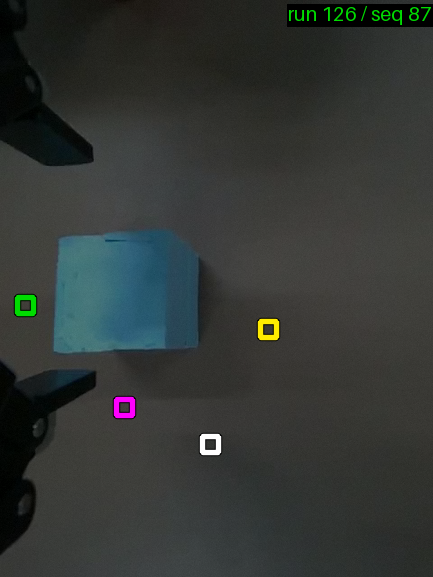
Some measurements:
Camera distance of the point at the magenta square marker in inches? approx. 8.6 in
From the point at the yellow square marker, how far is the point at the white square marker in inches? approx. 3.0 in
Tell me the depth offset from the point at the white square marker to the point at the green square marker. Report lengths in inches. approx. 1.4 in
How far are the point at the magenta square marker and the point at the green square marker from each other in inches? approx. 3.9 in
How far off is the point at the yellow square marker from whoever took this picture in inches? approx. 8.0 in
